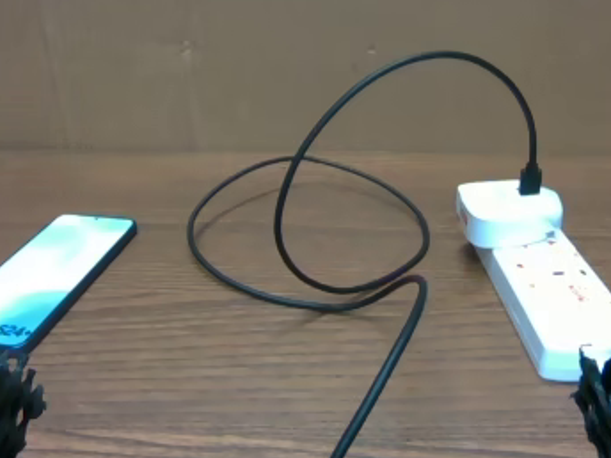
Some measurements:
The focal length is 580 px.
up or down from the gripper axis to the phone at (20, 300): Down.
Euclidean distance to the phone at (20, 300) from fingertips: 367 millimetres.
